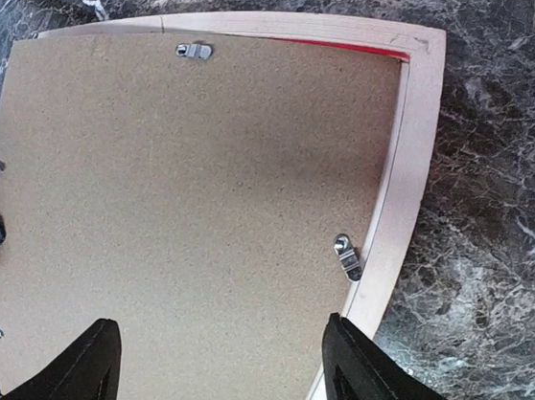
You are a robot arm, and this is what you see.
The remaining forward travel before the fingers are even with the brown backing board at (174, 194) is 94mm.
With respect to the gripper tips, the lateral displacement of the brown backing board is 26mm left.
